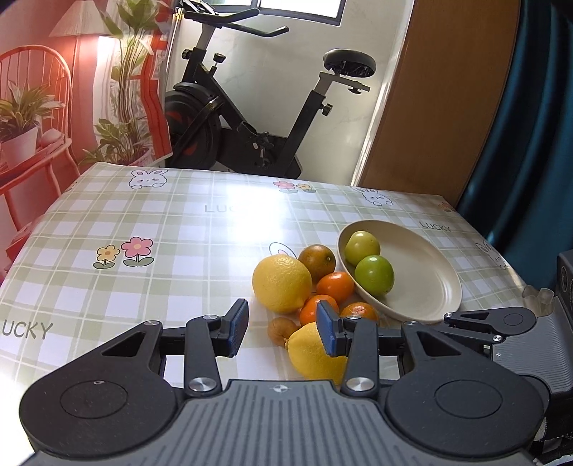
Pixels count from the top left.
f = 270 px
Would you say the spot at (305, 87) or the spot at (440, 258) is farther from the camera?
That would be the spot at (305, 87).
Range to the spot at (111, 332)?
Roughly 20cm.
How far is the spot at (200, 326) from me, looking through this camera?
Its depth is about 9cm.
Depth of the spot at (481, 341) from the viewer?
Roughly 14cm.
